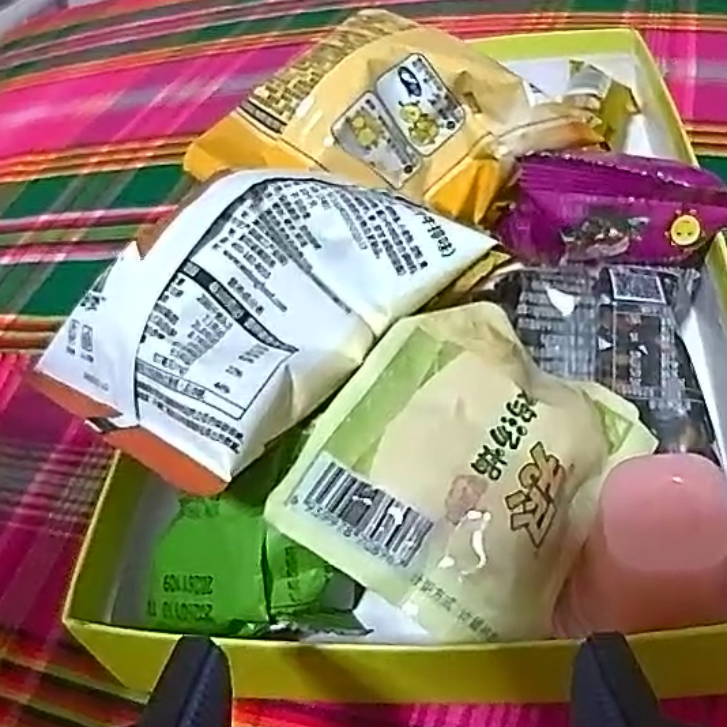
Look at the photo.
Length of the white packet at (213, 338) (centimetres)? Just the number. 8.2
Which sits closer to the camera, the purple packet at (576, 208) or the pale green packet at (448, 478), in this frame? pale green packet
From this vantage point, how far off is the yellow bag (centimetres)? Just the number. 22.6
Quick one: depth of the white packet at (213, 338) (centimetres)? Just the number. 16.9
